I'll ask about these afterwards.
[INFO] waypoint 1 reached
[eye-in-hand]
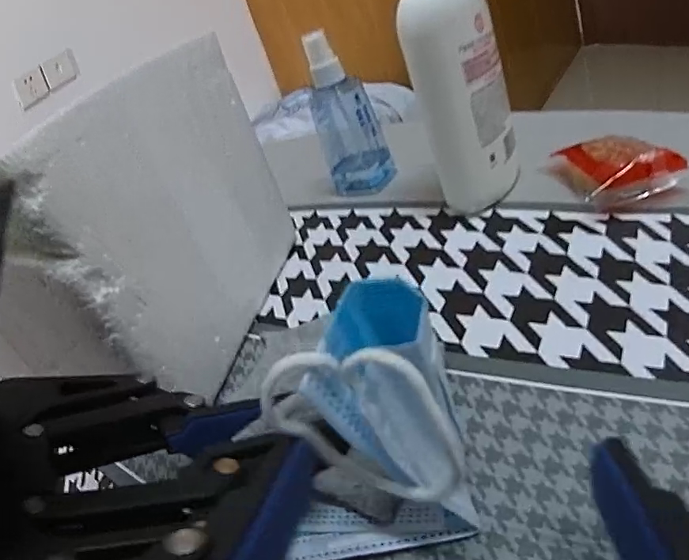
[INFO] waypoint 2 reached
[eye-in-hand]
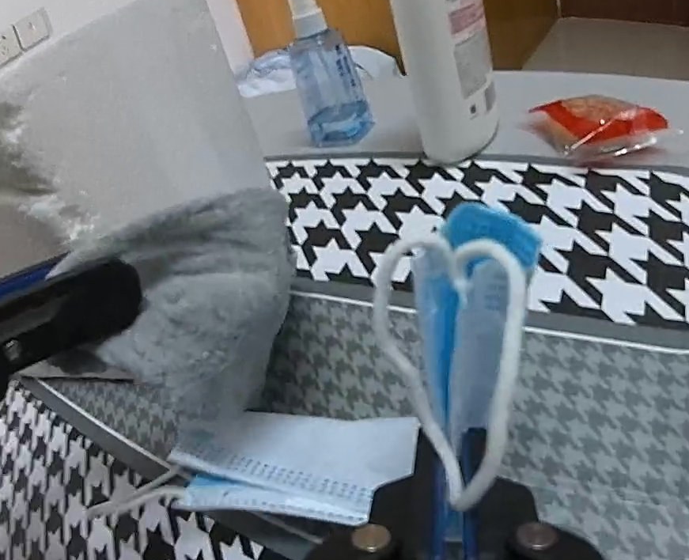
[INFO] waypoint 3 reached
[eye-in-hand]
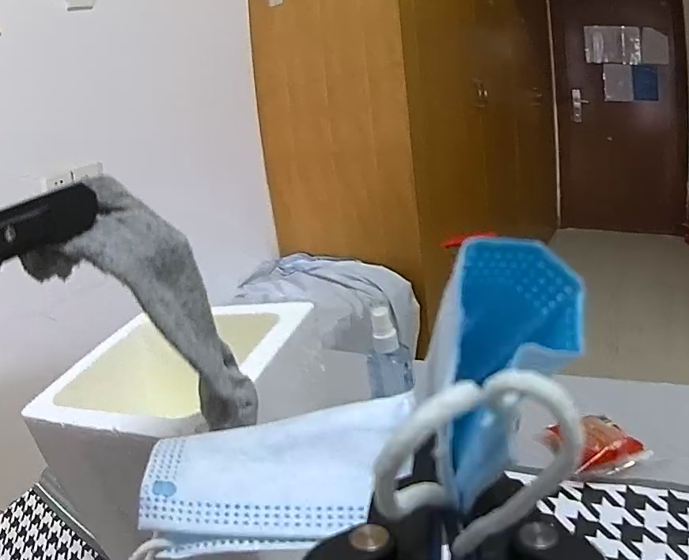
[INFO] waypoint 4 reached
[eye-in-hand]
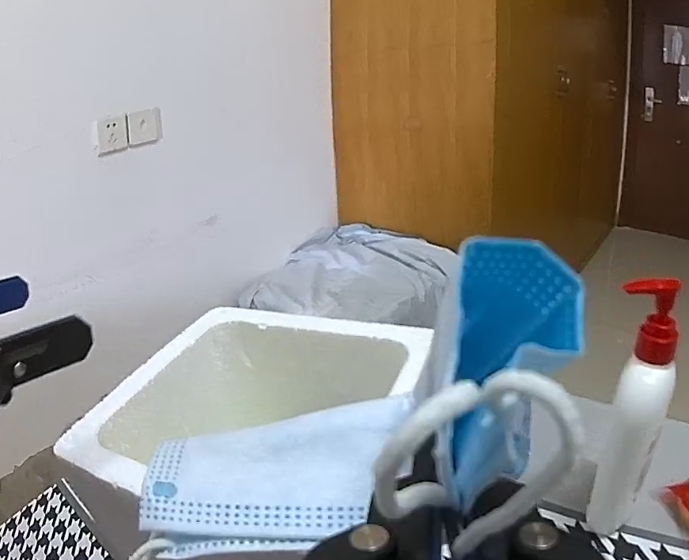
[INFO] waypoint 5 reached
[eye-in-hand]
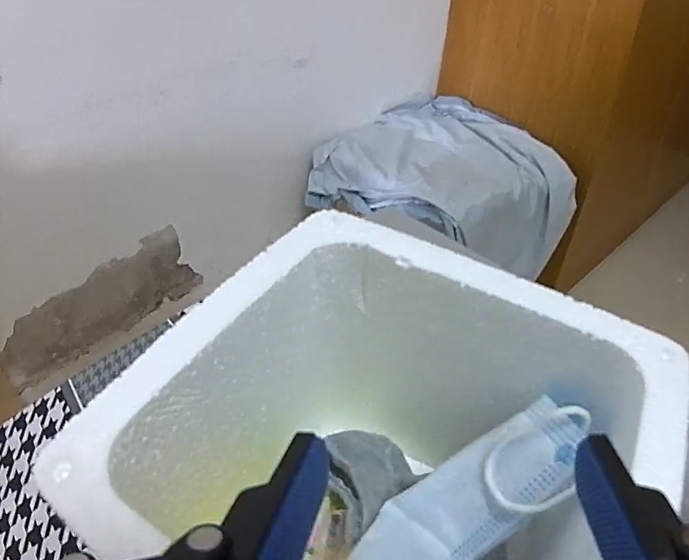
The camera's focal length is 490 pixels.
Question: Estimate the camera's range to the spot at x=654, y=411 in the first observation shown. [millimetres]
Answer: 146 mm

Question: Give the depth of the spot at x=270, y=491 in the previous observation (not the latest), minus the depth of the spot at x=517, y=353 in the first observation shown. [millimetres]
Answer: -61 mm

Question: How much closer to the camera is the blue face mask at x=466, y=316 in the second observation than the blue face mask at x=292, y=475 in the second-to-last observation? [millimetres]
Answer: 45 mm

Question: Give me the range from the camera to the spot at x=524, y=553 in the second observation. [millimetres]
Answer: 66 mm

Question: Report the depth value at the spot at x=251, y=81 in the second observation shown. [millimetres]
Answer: 1460 mm

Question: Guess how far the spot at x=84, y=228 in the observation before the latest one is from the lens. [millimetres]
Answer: 1034 mm

